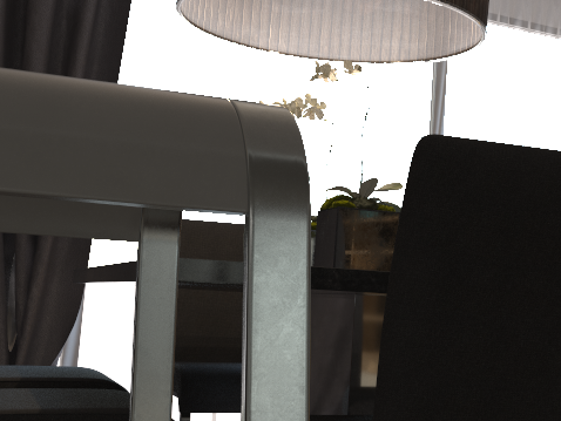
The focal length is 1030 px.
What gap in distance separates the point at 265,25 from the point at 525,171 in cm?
133

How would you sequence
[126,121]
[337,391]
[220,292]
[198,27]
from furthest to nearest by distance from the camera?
[220,292] → [198,27] → [337,391] → [126,121]

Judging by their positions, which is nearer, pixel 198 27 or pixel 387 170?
pixel 198 27

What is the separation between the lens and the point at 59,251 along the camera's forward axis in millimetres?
5026

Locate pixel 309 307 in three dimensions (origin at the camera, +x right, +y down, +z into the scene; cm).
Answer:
(1, 5, 49)

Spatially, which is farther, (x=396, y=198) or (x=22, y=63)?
(x=396, y=198)

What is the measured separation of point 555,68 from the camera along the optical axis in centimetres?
616

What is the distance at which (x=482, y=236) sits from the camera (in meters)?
1.60

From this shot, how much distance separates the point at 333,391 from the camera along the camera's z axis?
231 centimetres

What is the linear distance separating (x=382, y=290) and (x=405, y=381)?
12.2 inches

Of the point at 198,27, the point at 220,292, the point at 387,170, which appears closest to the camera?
the point at 198,27

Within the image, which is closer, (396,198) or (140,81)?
(140,81)

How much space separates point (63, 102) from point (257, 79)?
16.6ft

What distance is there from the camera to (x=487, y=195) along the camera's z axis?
1.59 m

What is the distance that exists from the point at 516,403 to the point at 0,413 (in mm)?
894

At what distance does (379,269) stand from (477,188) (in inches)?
29.9

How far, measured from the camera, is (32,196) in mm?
469

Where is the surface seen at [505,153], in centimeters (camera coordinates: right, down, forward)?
(35, -9, 159)

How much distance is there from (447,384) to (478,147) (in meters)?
0.37

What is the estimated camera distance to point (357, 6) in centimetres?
252

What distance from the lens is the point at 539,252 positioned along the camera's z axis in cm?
163

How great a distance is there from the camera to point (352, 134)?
18.6 ft

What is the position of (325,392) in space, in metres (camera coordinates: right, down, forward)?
(0.10, 0.41, 2.36)
